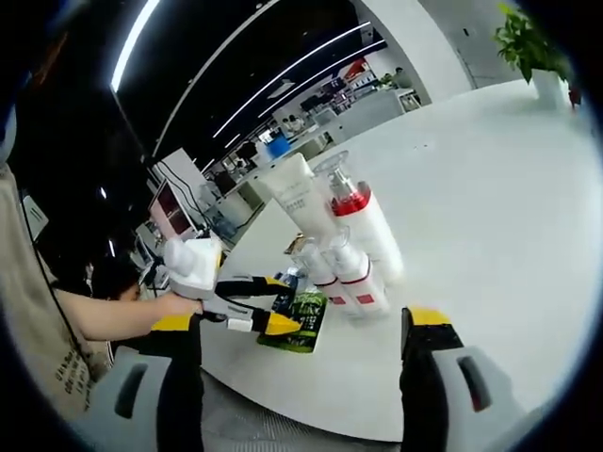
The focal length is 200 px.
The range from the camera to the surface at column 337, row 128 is 84.2 in.
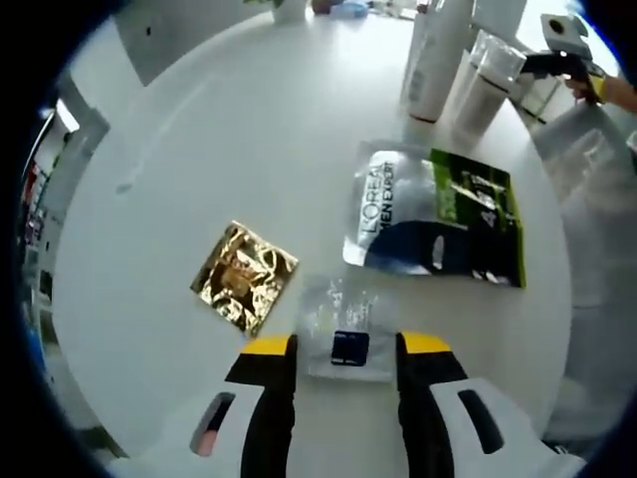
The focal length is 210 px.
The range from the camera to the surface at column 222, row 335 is 4.8 in.
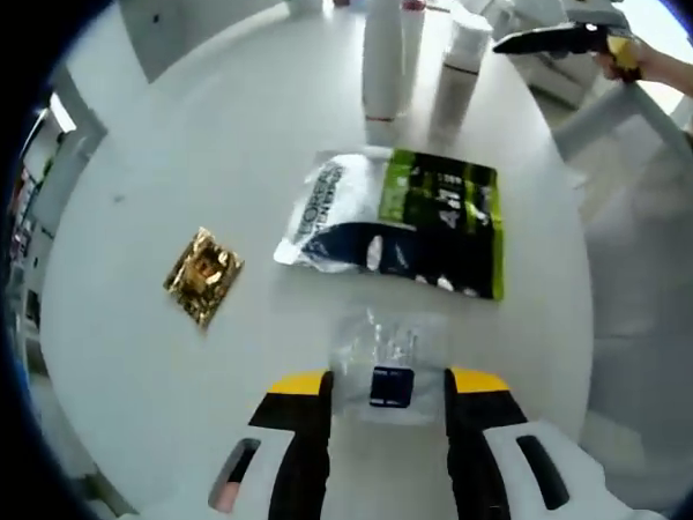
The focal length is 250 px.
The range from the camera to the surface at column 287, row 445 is 2.3 in.
